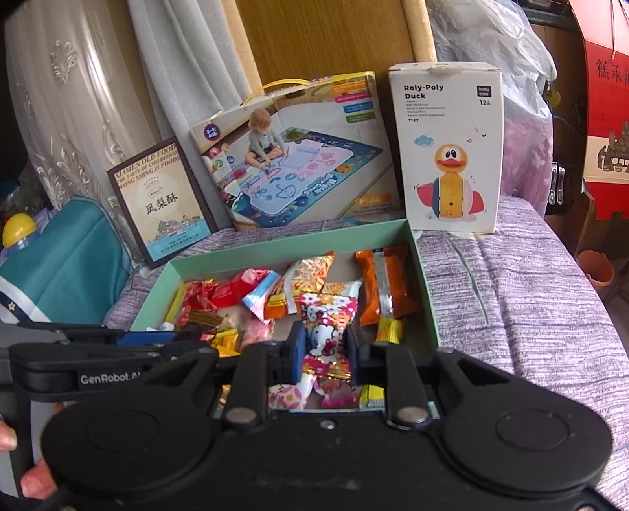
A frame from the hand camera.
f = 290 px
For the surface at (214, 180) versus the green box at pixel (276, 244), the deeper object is the surface at (214, 180).
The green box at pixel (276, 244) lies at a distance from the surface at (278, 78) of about 277 millimeters.
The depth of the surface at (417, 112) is 308 millimeters.
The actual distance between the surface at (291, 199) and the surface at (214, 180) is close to 142 millimeters.
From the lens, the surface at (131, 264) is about 573 millimeters away.
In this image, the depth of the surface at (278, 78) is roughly 409 millimeters.
